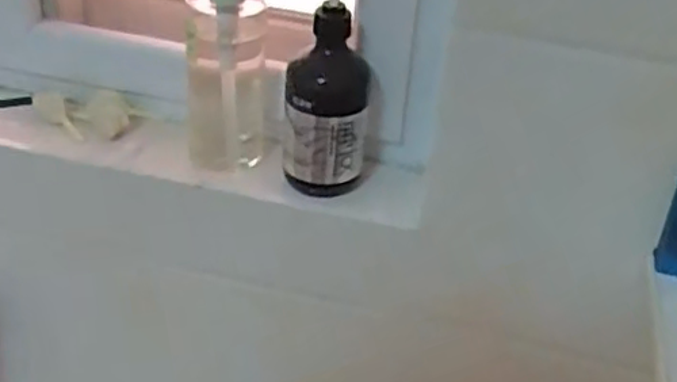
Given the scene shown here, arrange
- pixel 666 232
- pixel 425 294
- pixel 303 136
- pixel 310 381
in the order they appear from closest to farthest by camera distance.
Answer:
pixel 666 232
pixel 303 136
pixel 425 294
pixel 310 381

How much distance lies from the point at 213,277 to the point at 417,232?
0.713ft

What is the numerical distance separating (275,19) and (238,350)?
37.4cm

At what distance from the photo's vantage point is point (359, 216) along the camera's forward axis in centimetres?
72.9

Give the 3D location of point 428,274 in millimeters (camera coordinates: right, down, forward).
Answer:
(85, 78, 757)

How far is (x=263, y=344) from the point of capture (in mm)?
897

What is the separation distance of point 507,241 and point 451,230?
0.05 m

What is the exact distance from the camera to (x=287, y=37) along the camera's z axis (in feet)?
2.66

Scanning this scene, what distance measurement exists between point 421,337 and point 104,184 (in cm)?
34.4

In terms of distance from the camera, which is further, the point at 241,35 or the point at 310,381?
the point at 310,381

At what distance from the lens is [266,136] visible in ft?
2.57

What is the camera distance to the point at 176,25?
83.8cm

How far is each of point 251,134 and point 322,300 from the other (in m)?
0.18

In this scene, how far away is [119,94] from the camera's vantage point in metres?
0.81

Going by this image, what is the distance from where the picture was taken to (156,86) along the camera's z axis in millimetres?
792

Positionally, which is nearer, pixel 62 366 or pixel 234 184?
pixel 234 184

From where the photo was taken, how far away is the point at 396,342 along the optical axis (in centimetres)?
83.8

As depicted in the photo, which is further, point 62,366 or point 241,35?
point 62,366

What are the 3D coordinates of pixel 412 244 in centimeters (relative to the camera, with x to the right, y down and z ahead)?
(6.7, 4.9, 73.3)

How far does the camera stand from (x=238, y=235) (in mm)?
760

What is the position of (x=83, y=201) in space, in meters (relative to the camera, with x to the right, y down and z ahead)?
(-0.243, 0.009, 0.780)

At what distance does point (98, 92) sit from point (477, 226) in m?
0.40

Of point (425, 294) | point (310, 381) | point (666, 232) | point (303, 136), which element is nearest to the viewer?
point (666, 232)
